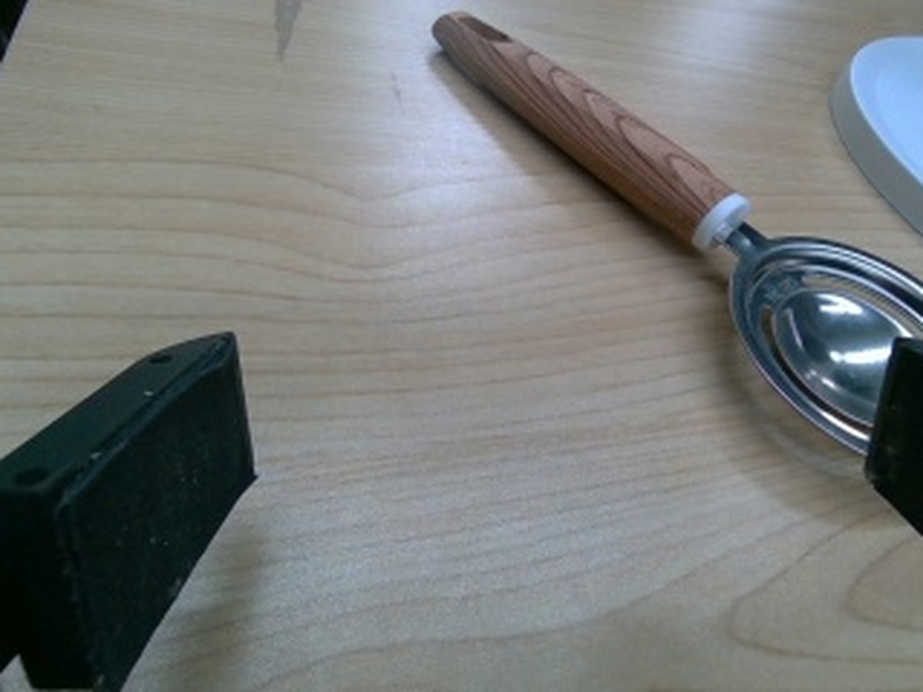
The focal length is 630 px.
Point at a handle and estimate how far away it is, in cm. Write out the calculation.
Pixel: (644, 165)
Endpoints: (566, 151), (607, 96)
Apparent size = √((607 − 566)² + (151 − 96)²) = 69 px
Real size ≈ 2.0 cm
Depth = focal length × real size / apparent size = 630 × 2.0 / 69 = 18.3 cm
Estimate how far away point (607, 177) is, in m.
0.181
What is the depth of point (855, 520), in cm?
13.4
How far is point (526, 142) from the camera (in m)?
0.194
